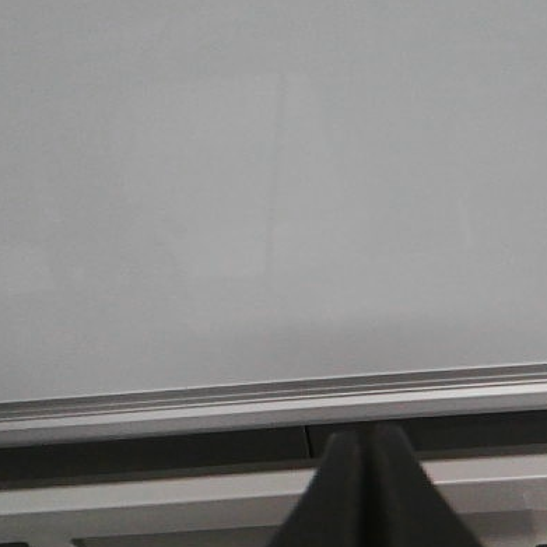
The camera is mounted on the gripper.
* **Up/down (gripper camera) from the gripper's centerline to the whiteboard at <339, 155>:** Up
